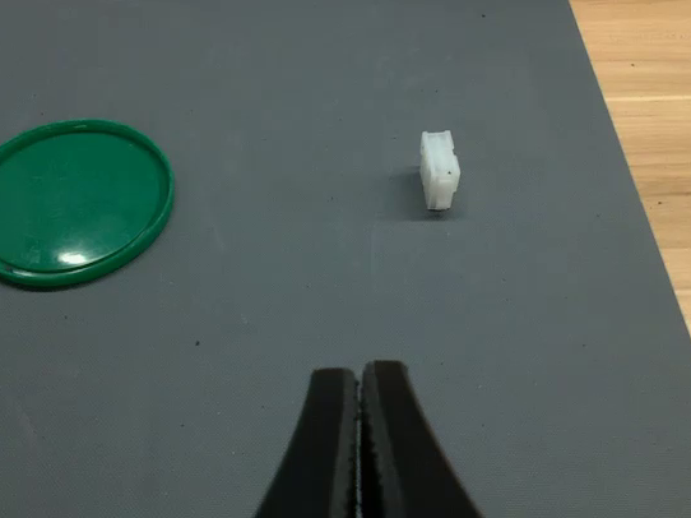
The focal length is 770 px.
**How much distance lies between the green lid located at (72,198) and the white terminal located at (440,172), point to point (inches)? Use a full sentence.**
The green lid located at (72,198) and the white terminal located at (440,172) are 6.2 inches apart.

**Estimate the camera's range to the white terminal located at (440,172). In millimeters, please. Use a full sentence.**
The estimated depth of the white terminal located at (440,172) from the camera is 315 millimeters.

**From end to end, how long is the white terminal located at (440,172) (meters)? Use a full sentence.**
The physical length of the white terminal located at (440,172) comes to roughly 0.032 meters.

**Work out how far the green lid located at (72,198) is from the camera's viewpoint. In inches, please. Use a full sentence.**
The distance from the camera to the green lid located at (72,198) is 13.1 inches.

